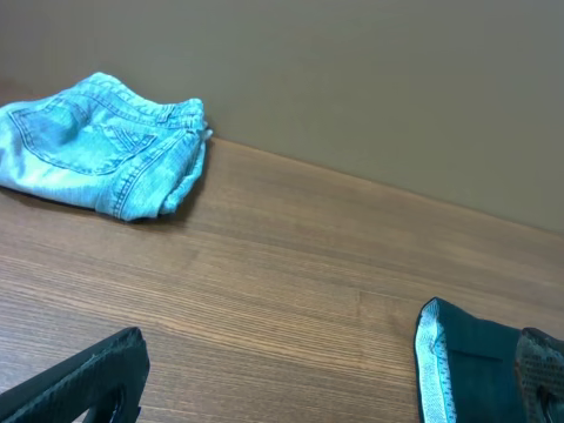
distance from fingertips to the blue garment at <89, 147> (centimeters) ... 43
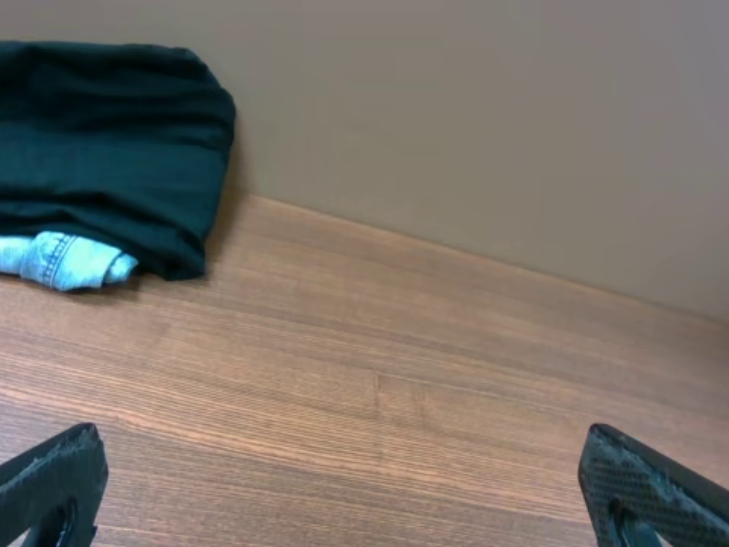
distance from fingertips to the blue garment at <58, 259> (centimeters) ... 34
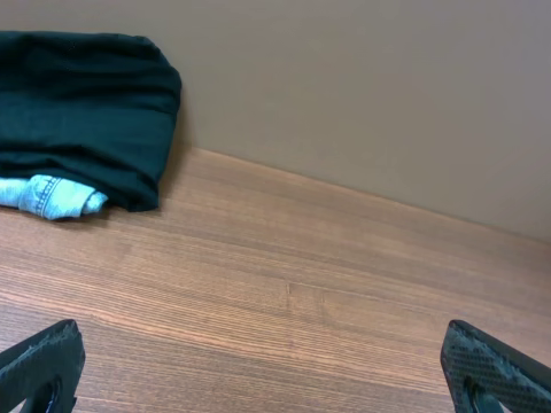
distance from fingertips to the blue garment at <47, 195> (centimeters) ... 34
